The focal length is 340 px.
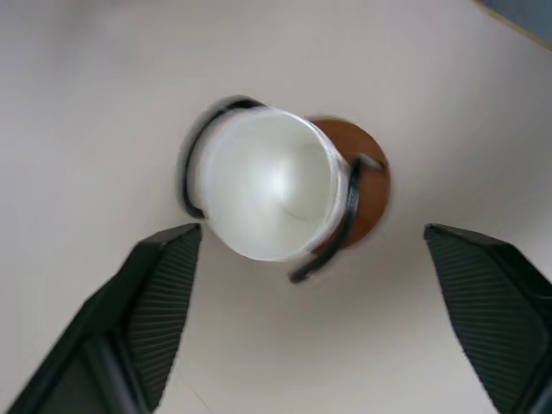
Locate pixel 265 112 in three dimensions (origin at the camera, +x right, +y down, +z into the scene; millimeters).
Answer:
(-5, -47, 167)

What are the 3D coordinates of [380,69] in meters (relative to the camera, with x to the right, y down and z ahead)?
(0.074, -0.098, 0.236)

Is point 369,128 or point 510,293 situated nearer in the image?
point 510,293

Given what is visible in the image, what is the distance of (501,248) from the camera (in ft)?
0.242

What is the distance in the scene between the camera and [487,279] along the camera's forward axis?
7.3cm

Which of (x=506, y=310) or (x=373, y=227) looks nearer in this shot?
(x=506, y=310)

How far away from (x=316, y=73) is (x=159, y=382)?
237 millimetres

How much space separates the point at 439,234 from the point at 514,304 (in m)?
0.034

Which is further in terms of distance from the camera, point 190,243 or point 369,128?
point 369,128

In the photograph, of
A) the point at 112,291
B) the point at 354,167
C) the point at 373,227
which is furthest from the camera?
the point at 373,227

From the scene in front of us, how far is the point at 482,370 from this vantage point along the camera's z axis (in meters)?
0.076

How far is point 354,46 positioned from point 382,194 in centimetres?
10.9

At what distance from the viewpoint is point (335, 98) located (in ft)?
0.824

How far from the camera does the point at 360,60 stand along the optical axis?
9.46 inches

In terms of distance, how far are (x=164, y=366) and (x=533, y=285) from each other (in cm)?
7.7

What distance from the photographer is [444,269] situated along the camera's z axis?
94 mm

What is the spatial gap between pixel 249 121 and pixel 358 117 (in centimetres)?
10.5

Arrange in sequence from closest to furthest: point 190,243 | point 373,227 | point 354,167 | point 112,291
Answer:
1. point 112,291
2. point 190,243
3. point 354,167
4. point 373,227

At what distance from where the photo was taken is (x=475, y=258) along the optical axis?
0.255 ft

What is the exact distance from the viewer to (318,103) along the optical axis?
0.846 ft

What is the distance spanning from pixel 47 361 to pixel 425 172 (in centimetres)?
23.0

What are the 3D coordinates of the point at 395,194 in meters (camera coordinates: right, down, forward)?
(0.085, -0.010, 0.238)

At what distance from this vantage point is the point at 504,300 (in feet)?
0.222
